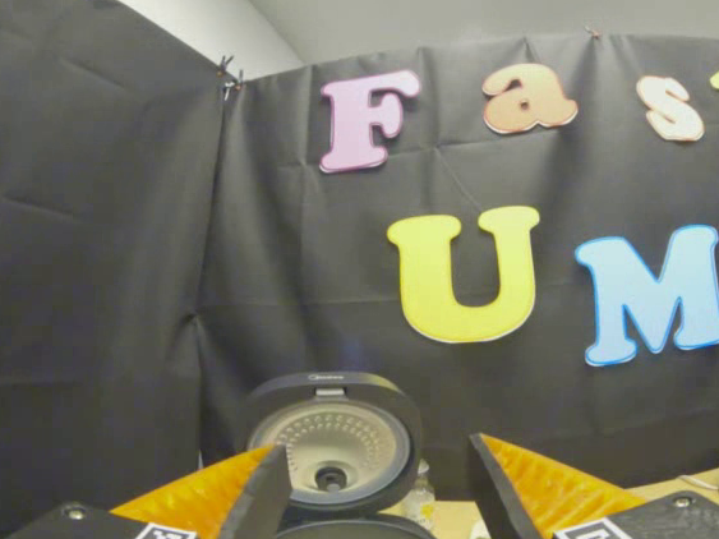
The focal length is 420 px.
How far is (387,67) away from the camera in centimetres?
114.8

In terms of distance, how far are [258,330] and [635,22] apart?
10.064ft

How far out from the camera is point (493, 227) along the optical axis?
88.8cm

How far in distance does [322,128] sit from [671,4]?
259.5 centimetres

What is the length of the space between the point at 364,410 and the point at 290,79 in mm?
1244

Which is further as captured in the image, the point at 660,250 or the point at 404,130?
the point at 404,130

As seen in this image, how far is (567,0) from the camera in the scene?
6.035ft

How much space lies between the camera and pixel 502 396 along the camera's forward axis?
0.824 meters

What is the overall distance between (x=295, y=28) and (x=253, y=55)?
0.612 metres

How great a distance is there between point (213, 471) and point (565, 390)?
85.1 cm

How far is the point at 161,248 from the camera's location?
3.324 feet

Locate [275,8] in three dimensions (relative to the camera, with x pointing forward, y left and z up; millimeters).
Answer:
(2371, 654, 2149)

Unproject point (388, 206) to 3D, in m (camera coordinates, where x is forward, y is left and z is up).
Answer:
(1.016, -0.074, 0.181)

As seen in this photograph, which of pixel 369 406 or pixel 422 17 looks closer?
pixel 369 406

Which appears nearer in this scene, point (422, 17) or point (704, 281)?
point (704, 281)

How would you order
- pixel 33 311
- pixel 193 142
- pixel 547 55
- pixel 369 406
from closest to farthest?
pixel 369 406, pixel 33 311, pixel 547 55, pixel 193 142

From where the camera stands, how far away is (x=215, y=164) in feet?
4.094

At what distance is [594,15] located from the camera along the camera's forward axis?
189.5 centimetres

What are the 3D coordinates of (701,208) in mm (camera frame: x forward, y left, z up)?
(709, -813, 145)

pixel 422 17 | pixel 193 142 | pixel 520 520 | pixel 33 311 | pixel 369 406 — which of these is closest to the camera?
pixel 520 520

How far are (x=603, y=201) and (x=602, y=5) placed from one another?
2260 millimetres

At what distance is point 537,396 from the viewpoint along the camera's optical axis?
2.620ft

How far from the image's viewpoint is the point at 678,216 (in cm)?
73.3
